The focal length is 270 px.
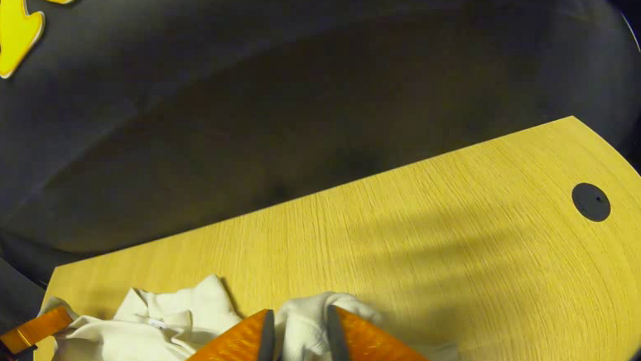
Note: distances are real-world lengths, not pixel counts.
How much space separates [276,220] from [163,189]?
0.495 feet

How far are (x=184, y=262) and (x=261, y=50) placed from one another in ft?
0.95

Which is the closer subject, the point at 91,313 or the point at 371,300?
the point at 371,300

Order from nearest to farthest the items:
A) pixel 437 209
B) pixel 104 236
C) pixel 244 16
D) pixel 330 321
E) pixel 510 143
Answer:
pixel 330 321 → pixel 244 16 → pixel 437 209 → pixel 510 143 → pixel 104 236

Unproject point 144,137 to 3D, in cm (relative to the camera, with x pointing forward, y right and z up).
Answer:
(24.2, -19.0, 5.8)

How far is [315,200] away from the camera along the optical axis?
309 millimetres

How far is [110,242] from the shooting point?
34.6 centimetres

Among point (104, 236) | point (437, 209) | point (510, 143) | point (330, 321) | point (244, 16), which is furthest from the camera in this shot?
point (104, 236)

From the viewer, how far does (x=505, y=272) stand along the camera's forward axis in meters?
0.17

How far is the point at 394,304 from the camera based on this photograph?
18.4 centimetres

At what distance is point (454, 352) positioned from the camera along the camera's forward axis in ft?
0.45

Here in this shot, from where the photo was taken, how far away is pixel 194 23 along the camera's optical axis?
176 mm

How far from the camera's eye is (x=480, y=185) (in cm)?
24.9

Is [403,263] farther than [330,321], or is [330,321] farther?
[403,263]

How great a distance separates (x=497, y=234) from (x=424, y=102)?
0.17 meters

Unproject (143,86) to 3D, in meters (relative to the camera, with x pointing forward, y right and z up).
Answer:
(0.205, -0.169, 0.110)

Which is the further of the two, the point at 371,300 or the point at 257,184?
the point at 257,184

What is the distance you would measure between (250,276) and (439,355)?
0.647 feet

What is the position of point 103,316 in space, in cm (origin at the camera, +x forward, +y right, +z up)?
(24.6, -32.1, -22.5)

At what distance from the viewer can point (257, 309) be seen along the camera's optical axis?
216mm

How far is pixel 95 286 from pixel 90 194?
0.645 ft

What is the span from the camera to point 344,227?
26.6 cm

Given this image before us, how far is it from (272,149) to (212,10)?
173mm
